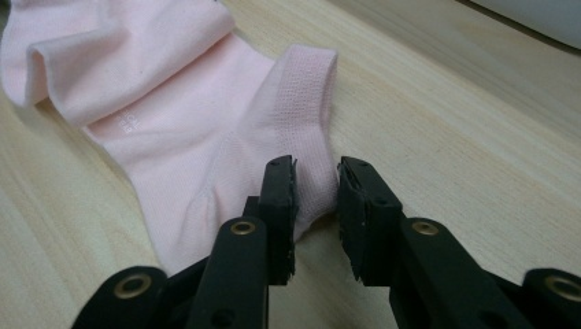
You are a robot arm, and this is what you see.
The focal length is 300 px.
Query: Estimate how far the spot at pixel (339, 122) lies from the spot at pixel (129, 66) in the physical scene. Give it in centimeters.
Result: 9.5 centimeters
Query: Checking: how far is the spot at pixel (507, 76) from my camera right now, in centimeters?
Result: 13.5 centimeters
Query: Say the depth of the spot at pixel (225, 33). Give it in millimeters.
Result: 142 millimeters
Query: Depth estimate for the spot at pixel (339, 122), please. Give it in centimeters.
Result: 12.9 centimeters
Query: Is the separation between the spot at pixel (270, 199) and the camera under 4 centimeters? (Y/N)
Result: N
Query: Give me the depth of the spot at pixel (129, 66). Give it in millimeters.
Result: 130 millimeters
